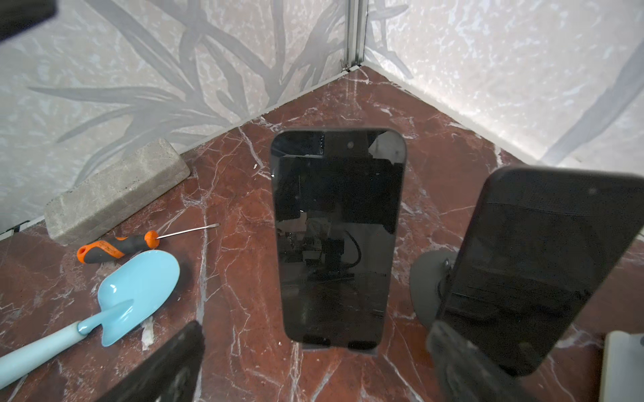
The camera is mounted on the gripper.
With 20 cm more along my pointing direction, would I still be short of the grey stand located at <430, 268>? (Y/N)
Answer:
N.
what depth is the screwdriver located at <104, 250> at
(in centimeters)
Answer:
~25.3 cm.
Does the black phone located at <336, 171> lie left or right of the jaws?
Answer:
Right.
Left of the end effector or right of it, where's the screwdriver located at <104, 250>?
Answer:
Left.
Horizontally speaking, is the grey stand located at <430, 268> right of the tool tip? (Y/N)
Answer:
Y.
